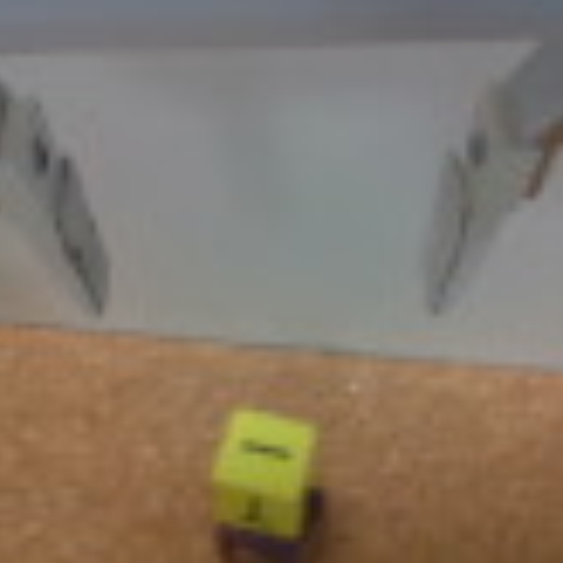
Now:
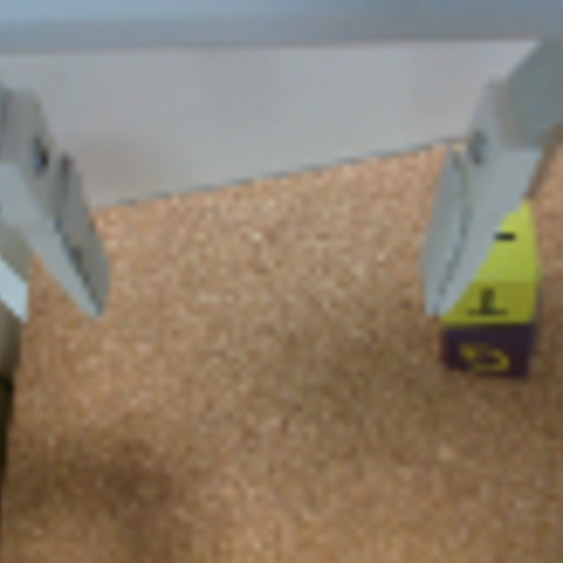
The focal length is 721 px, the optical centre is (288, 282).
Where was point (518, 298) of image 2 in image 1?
[282, 515]
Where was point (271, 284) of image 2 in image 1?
[95, 437]
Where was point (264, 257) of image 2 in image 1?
[101, 408]
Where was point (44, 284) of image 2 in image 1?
out of view
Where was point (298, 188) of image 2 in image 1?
[157, 352]
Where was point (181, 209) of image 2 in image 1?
[47, 341]
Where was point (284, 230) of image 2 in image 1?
[129, 387]
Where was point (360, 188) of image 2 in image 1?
[211, 367]
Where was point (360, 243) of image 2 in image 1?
[192, 419]
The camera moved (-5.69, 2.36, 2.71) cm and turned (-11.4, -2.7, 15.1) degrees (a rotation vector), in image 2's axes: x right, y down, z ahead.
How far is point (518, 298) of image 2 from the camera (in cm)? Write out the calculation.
Same point in image 1: (282, 515)
Lens distortion: small
Corrected for the turn = (282, 515) rotated by (11.4, 2.7, -15.1) degrees = (355, 356)
Disparity in x = 355 - 518 = -163 px
Pixels from centre = 355 - 288 = 67 px
Depth = (focal length × move right - pixels from centre × move ahead) / disparity = (721 × (-5.69) - 67 × 2.71) / (-163) = (-4102.49 - 181.57) / (-163) = -4284.06 / (-163) = 26.3 cm
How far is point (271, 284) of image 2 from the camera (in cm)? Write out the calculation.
Same point in image 1: (95, 437)
Lens distortion: small
Corrected for the turn = (95, 437) rotated by (11.4, 2.7, -15.1) degrees = (162, 331)
Disparity in x = 162 - 271 = -109 px
Pixels from centre = 162 - 288 = -126 px
Depth = (focal length × move right - pixels from centre × move ahead) / disparity = (721 × (-5.69) - (-126) × 2.71) / (-109) = (-4102.49 - (-341.46)) / (-109) = -3761.03 / (-109) = 34.5 cm
